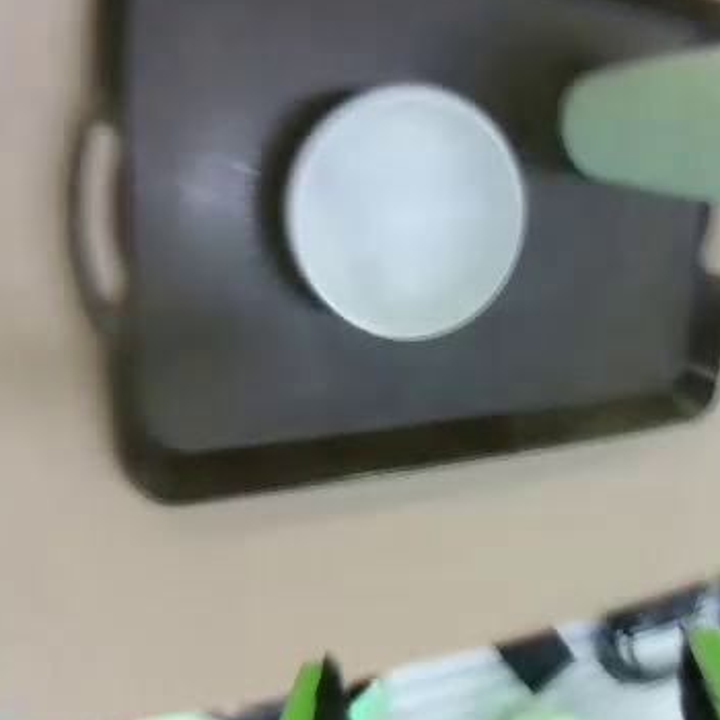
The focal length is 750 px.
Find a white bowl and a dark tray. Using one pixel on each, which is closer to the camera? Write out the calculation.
White bowl: at (404, 186), depth ≈ 37.8 cm
Dark tray: at (243, 27), depth ≈ 32.3 cm
Depths: 32.3 < 37.8
Closer: dark tray
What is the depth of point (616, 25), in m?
0.430
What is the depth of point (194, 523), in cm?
40.2
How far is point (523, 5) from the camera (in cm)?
39.5
